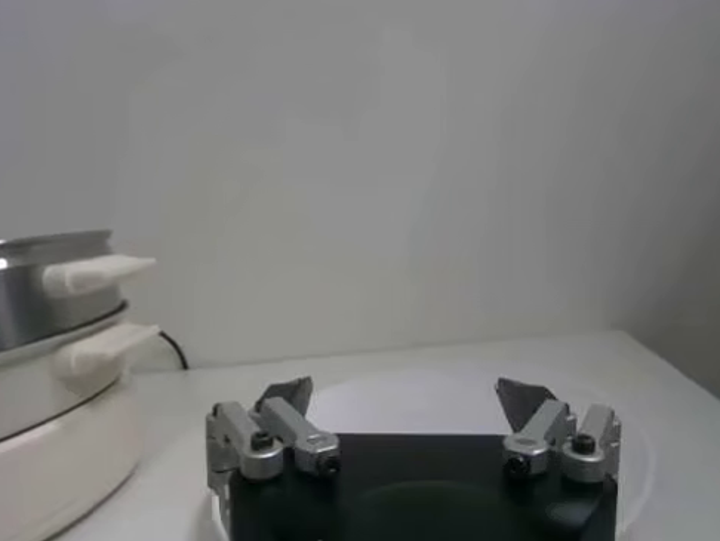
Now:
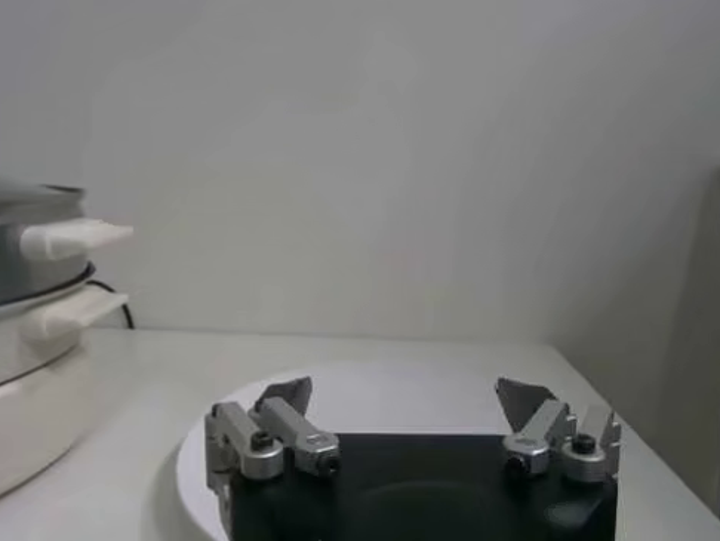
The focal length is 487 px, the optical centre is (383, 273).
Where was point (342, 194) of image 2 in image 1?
[370, 203]
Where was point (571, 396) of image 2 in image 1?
[647, 376]
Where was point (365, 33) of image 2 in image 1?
[366, 39]
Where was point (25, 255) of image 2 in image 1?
[49, 293]
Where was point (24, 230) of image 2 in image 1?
[46, 269]
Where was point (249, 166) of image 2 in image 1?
[275, 192]
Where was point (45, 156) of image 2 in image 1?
[89, 215]
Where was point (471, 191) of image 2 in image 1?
[502, 177]
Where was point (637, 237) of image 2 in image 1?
[696, 195]
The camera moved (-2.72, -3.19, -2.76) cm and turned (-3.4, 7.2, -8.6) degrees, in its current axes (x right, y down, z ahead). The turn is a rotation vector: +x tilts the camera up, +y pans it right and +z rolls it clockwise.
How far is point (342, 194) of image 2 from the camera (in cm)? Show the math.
Match in image 1: (370, 203)
Lens distortion: small
With the camera's turn undone = (370, 203) rotated by (3.4, -7.2, 8.6) degrees = (321, 167)
Shift in y = 167 − 194 = -27 px
Pixels from centre = 167 − 273 = -106 px
Depth = (focal length × move down − pixels from centre × move ahead) / shift = (487 × (-3.19) − (-106) × (-2.76)) / (-27) = (-1553.53 − 292.56) / (-27) = -1846.09 / (-27) = 68.4 cm
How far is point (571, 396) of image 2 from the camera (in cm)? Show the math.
Match in image 1: (647, 376)
Lens distortion: small
With the camera's turn undone = (647, 376) rotated by (3.4, -7.2, 8.6) degrees = (555, 373)
Shift in y = 373 − 396 = -23 px
Pixels from centre = 373 − 273 = 100 px
Depth = (focal length × move down − pixels from centre × move ahead) / shift = (487 × (-3.19) − 100 × (-2.76)) / (-23) = (-1553.53 − (-276)) / (-23) = -1277.53 / (-23) = 55.5 cm
